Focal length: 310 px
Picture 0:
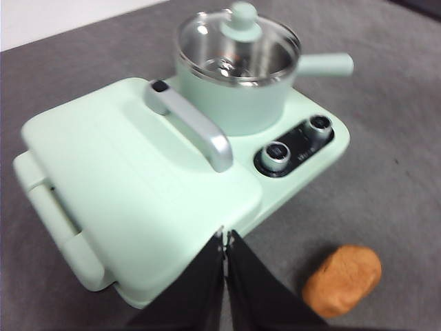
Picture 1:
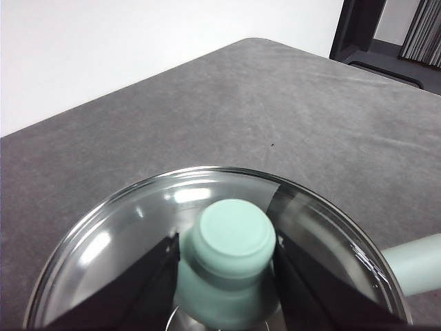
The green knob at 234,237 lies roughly 16 mm from the fingertips.
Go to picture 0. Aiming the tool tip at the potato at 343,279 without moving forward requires 117 mm to the right and 146 mm down.
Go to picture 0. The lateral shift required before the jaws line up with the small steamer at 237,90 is 12 mm to the right.
